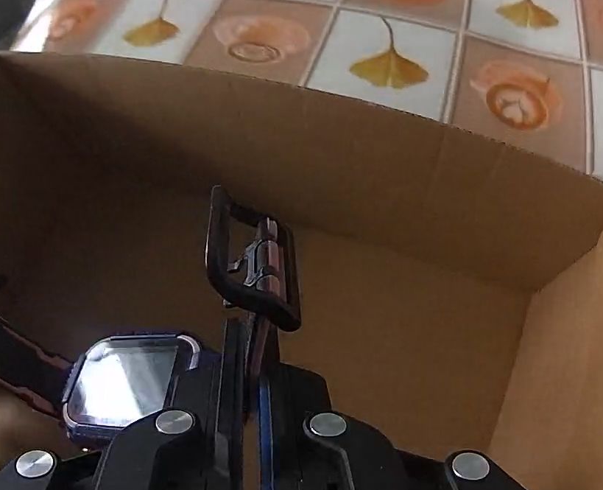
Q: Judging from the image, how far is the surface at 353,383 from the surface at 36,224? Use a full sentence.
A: The surface at 36,224 lies at a distance from the surface at 353,383 of about 0.203 meters.
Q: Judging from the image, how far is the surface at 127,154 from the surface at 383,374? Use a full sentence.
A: The surface at 383,374 lies at a distance from the surface at 127,154 of about 0.180 meters.
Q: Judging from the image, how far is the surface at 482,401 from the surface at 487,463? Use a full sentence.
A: The surface at 487,463 lies at a distance from the surface at 482,401 of about 0.141 meters.
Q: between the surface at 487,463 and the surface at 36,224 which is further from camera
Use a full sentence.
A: From the camera's viewpoint, the farther of the surface at 487,463 and the surface at 36,224 is the surface at 36,224.
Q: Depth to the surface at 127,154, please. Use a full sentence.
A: From the lens, the surface at 127,154 is about 0.238 meters away.
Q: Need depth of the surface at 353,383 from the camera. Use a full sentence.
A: The surface at 353,383 appears at a camera distance of 0.206 meters.
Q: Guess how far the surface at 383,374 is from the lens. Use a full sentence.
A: Relative to the camera, the surface at 383,374 sits at a depth of 0.207 meters.
